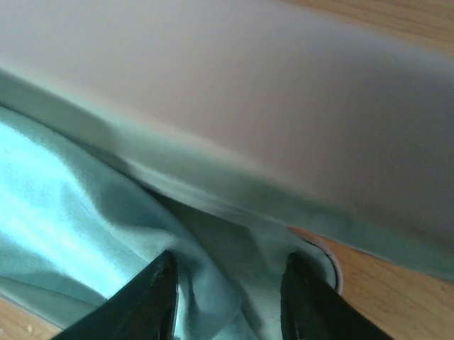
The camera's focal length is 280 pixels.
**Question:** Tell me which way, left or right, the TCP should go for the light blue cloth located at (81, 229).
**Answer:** Left

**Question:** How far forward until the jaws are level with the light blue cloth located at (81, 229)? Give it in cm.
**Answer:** Approximately 0.9 cm

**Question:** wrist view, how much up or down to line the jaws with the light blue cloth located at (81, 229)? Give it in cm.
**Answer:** Up by 0.6 cm

